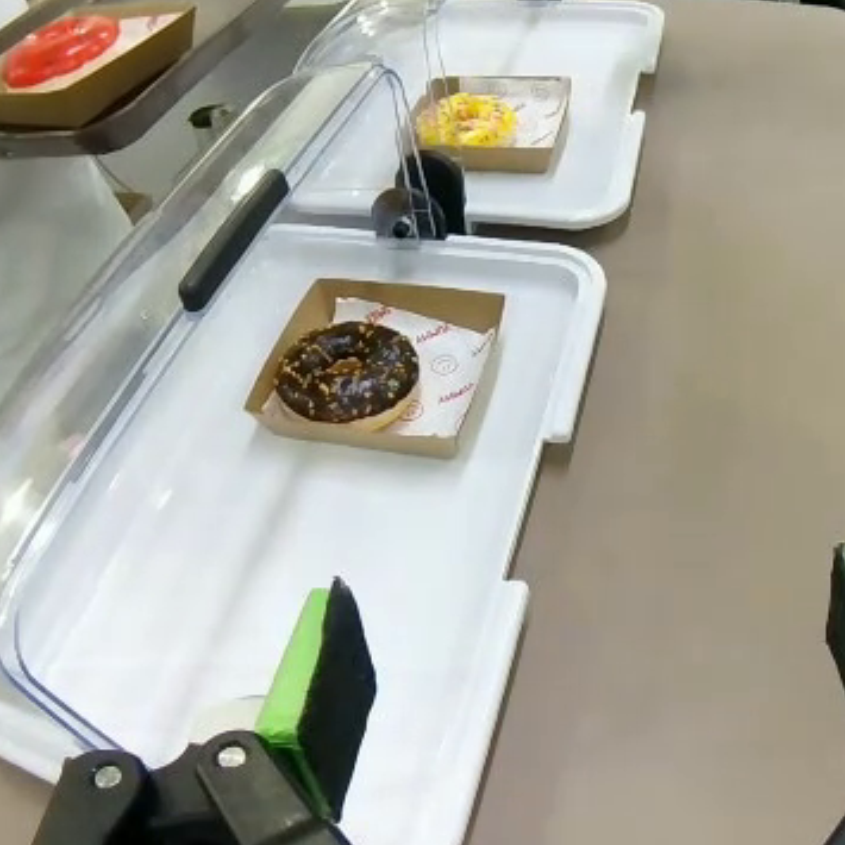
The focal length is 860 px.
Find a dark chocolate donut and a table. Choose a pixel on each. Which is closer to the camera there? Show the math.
Dark chocolate donut: at (348, 367), depth ≈ 54.3 cm
Table: at (784, 274), depth ≈ 63.3 cm
Comparison: 54.3 < 63.3
Closer: dark chocolate donut
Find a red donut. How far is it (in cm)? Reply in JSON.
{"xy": [60, 51], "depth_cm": 48.5}
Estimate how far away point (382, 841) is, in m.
0.35
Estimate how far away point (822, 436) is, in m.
0.52
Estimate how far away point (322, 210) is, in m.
0.69
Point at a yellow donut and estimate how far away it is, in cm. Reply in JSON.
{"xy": [467, 120], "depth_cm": 76.4}
